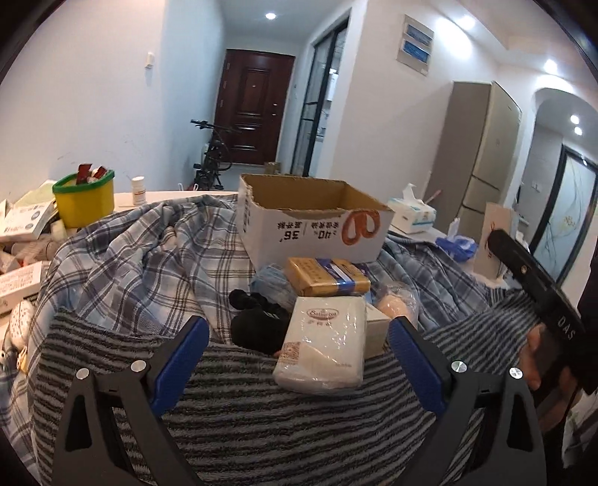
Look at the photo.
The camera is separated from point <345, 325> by fifteen centimetres.
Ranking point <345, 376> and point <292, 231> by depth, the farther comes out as point <292, 231>.
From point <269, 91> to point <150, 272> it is four hundred eight centimetres.
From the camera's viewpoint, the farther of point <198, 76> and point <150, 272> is point <198, 76>.
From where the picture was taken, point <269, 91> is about three hundred twenty centimetres away.
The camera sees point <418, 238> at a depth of fifty-three centimetres.
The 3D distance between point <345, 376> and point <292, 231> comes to nineteen centimetres.
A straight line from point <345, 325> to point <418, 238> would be forty-seven centimetres long.
